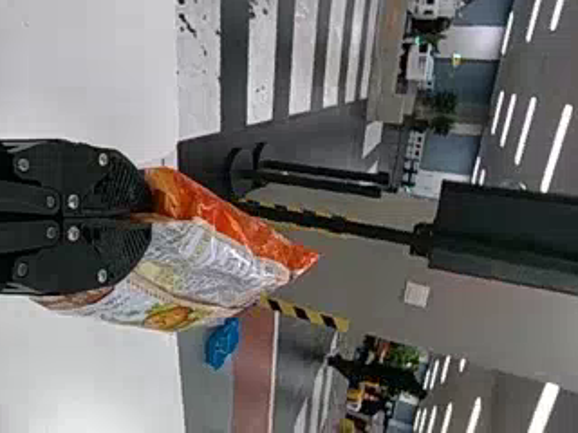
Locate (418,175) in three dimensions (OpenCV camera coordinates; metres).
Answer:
(5.019, -1.590, 15.516)

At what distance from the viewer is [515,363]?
2.15 metres

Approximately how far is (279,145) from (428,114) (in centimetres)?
1284.0

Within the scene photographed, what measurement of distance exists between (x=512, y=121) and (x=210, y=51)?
29.947 ft

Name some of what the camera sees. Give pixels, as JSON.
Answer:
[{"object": "crinkly orange-and-white plastic snack bag", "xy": [214, 262]}]

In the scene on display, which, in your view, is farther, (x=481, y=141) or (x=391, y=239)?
(x=481, y=141)

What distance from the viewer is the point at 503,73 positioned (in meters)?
12.10

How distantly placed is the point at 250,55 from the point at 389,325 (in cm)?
182.1

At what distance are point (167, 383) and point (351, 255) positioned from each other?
1665 millimetres

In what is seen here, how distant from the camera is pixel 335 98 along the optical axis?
434.2 centimetres

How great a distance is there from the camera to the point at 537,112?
22.970 ft

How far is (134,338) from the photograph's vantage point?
668mm

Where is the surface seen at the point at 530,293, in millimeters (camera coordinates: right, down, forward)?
(1244, 398, 2068)

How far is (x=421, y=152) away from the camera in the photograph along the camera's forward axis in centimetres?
1530.5

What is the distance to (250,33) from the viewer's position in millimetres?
2305

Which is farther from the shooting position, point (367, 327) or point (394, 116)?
point (394, 116)

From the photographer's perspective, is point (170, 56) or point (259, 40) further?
point (259, 40)

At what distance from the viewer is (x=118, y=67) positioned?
0.47 m
